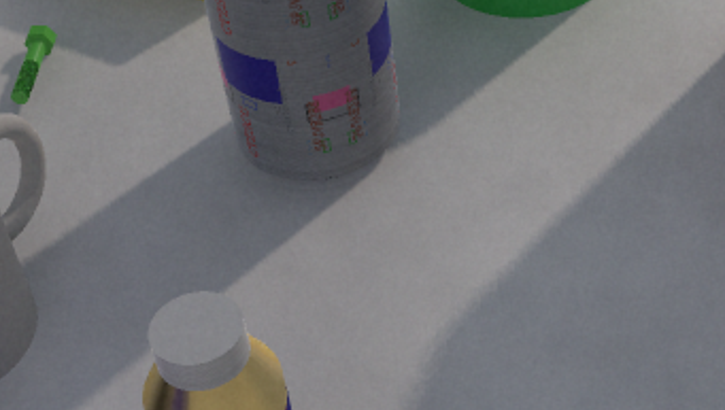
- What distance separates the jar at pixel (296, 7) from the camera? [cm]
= 59.8
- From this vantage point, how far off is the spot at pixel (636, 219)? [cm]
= 63.5
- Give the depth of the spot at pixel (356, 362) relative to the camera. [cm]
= 59.9
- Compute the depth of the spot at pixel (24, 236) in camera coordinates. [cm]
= 66.7
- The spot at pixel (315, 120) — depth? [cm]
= 64.0
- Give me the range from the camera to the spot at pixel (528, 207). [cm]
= 64.7
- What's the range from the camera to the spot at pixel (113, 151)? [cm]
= 69.9
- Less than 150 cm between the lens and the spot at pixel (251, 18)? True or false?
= True.
